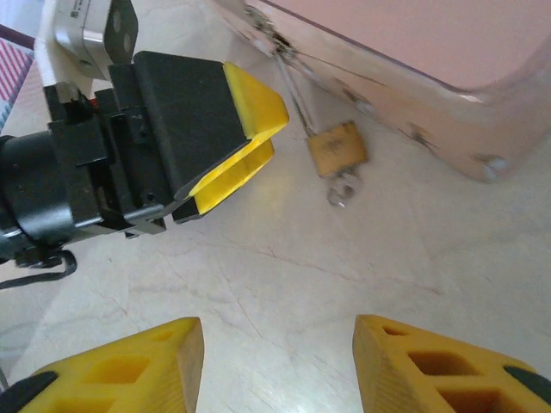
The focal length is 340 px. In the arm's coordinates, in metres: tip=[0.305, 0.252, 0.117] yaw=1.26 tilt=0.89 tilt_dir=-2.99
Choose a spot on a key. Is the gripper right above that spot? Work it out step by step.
Key: pixel (342, 188)
Spot straight below the gripper: (371, 325)
Error right in the picture ≈ -0.010 m
Error up in the picture ≈ 0.079 m
Picture right, in the arm's axes = (cos(yaw), sin(yaw)) = (cos(1.26), sin(1.26)) = (0.306, 0.952)
Picture up, in the arm's axes = (-sin(yaw), cos(yaw)) = (-0.952, 0.306)
Move = error right * picture right + error up * picture up = -0.010 * (0.306, 0.952) + 0.079 * (-0.952, 0.306) = (-0.078, 0.015) m
Goal = tip + move = (0.305, 0.252) + (-0.078, 0.015) = (0.227, 0.267) m
Length of the move = sqrt((-0.078)^2 + 0.015^2) = 0.079 m
Lined up (within 0.02 m)? 0.079 >= 0.02, so no
